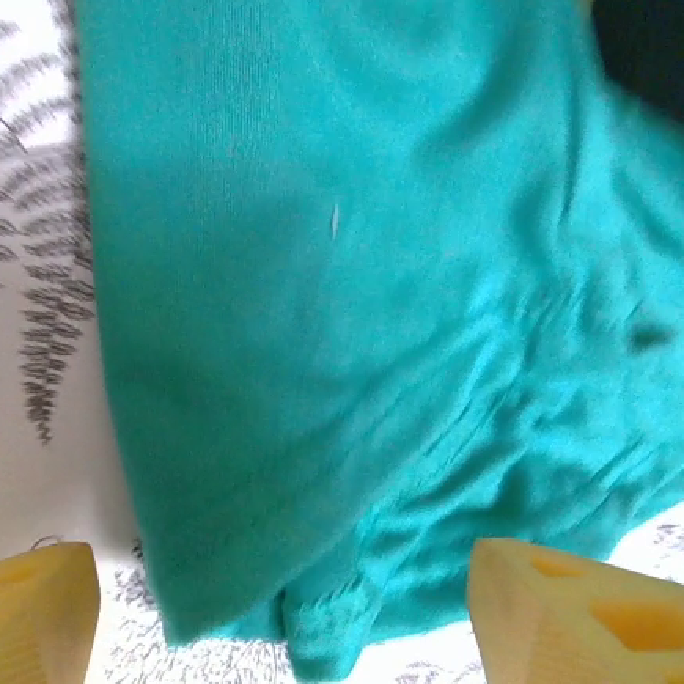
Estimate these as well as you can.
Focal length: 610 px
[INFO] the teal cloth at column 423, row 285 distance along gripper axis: 6.7 centimetres
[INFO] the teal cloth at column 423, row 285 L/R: right
